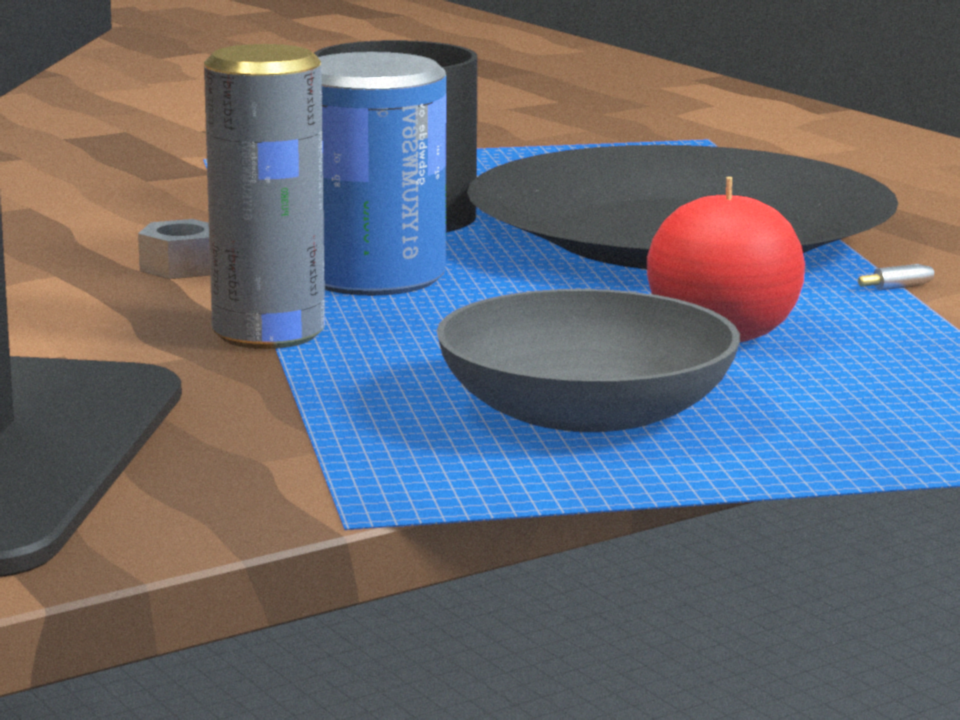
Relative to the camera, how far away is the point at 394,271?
45.09 inches

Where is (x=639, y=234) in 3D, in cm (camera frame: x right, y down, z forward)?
(8.6, -6.8, 125.0)

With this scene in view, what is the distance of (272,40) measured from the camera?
1808 mm

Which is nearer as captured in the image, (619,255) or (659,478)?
(659,478)

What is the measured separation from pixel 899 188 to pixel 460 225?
27.9 centimetres

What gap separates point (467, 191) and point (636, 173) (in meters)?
0.121

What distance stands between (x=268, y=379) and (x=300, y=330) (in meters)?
0.045

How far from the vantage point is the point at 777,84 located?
13.972ft

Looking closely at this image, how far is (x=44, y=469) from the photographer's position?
895 millimetres

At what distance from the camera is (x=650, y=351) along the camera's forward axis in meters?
1.026

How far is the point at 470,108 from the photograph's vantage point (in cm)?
126.1

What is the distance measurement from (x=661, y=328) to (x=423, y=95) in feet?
0.611

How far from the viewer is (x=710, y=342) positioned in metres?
1.004

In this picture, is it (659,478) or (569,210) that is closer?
(659,478)

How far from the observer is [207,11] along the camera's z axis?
1.930 meters

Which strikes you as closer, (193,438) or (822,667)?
(193,438)

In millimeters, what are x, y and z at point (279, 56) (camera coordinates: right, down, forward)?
(-90, -137, 1041)
